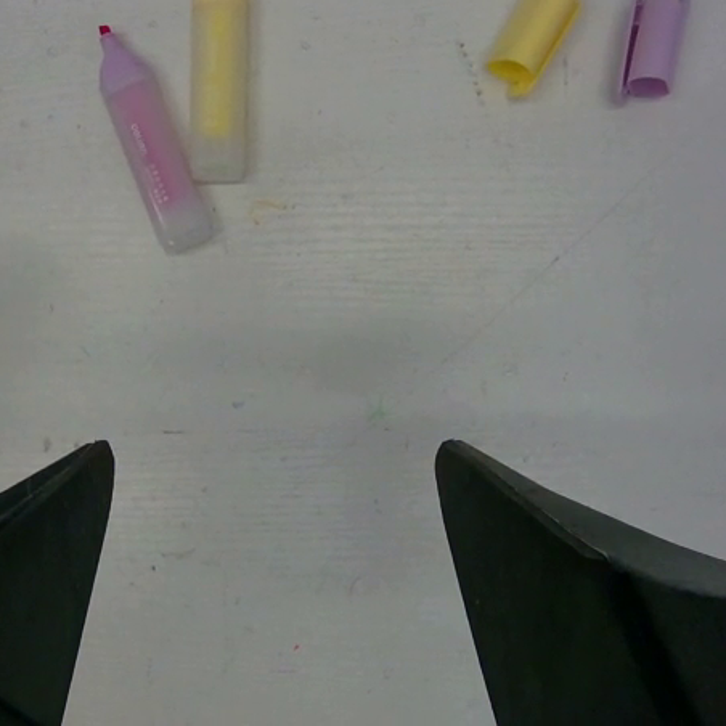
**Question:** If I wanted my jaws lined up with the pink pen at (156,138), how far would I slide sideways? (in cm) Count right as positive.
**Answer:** -5.1

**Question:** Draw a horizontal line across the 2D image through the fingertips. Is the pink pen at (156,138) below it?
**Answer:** no

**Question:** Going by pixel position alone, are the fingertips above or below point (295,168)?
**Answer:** below

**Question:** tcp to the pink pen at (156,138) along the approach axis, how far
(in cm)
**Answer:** 15.9

